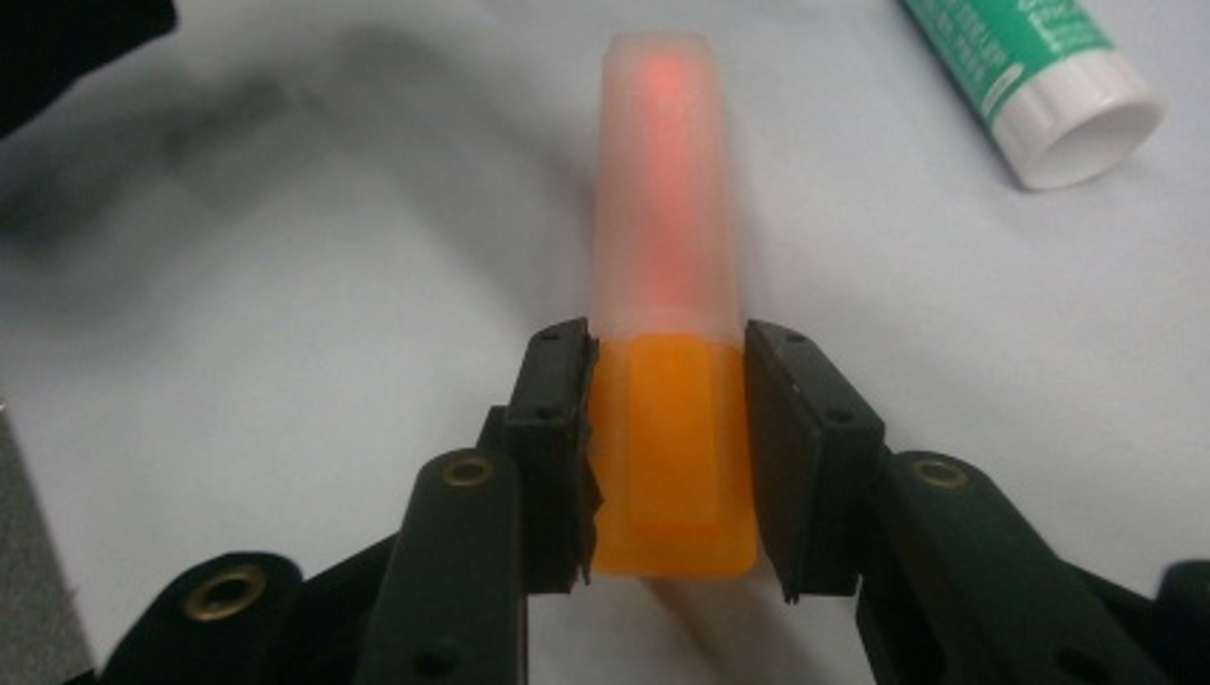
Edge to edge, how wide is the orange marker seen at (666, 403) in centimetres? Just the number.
2.2
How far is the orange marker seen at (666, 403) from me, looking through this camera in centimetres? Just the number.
8.1
